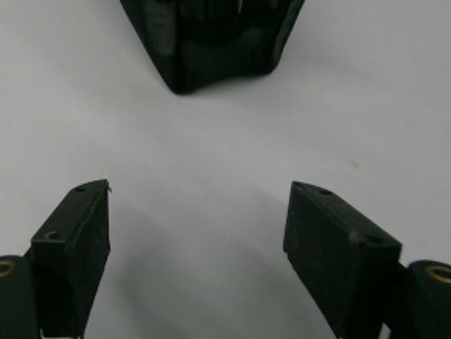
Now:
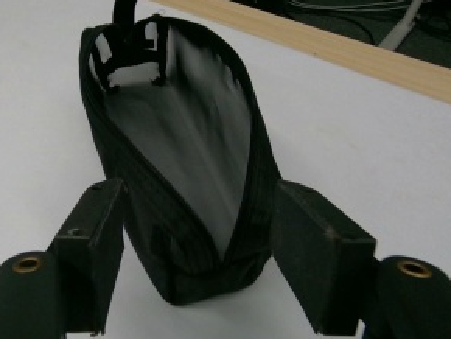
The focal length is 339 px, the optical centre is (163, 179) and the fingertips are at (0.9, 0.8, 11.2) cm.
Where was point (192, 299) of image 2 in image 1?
[201, 82]
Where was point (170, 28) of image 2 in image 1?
out of view
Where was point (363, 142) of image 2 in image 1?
out of view
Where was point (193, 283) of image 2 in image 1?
[203, 49]
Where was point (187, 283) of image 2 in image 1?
[197, 56]
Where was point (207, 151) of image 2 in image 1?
out of view
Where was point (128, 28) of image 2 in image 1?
out of view
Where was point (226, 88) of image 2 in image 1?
out of view
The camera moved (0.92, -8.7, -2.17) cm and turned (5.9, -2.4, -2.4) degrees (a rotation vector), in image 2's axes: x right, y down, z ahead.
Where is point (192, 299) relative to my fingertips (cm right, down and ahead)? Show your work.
In image 1: (201, 82)
Lens distortion: small
Without the rotation = (201, 82) rotated by (-5.9, 2.4, 2.4) degrees = (218, 120)
Shift in y = 120 - 299 = -179 px
Pixels from centre = 120 - 179 = -59 px
Depth = (focal length * move down - pixels from centre * move ahead) / shift = (339 * (-8.7) - (-59) * (-2.17)) / (-179) = (-2949.3 - 128.03) / (-179) = -3077.33 / (-179) = 17.2 cm
Right of the camera = (x - centre x) * depth / focal length = (192 - 163) * 17.2 / 339 = 1.5 cm
Down from the camera = (y - centre y) * depth / focal length = (299 - 179) * 17.2 / 339 = 6.1 cm
From the fingertips = (right, down, depth) - fingertips = (1.5, 6.1, 17.2) - (0.9, 0.8, 11.2) = (0.6, 5.3, 6.0) cm
Between the fingers? no
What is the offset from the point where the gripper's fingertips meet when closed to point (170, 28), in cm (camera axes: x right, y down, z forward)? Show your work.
In image 1: out of view, so can't triangulate
Depth: about 25.6 cm
Right of the camera = (x - centre x) * depth / focal length = (170 - 163) * 25.6 / 339 = 0.5 cm
Down from the camera = (y - centre y) * depth / focal length = (28 - 179) * 25.6 / 339 = -11.4 cm
From the fingertips = (right, down, depth) - fingertips = (0.5, -11.4, 25.6) - (0.9, 0.8, 11.2) = (-0.4, -12.2, 14.4) cm
Between the fingers? no
